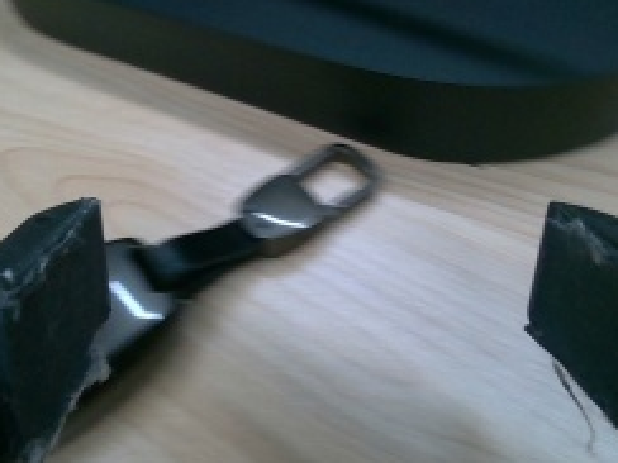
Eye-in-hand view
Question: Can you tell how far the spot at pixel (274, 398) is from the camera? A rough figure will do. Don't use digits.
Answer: five inches

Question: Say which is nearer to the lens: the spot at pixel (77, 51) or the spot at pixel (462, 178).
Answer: the spot at pixel (462, 178)

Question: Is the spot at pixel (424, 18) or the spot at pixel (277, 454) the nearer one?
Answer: the spot at pixel (277, 454)

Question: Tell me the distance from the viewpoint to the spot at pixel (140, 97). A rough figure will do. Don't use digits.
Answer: eight inches

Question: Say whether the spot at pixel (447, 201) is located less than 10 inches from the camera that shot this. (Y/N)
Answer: Y

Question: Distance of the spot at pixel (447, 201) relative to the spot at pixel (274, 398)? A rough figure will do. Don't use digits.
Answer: three inches

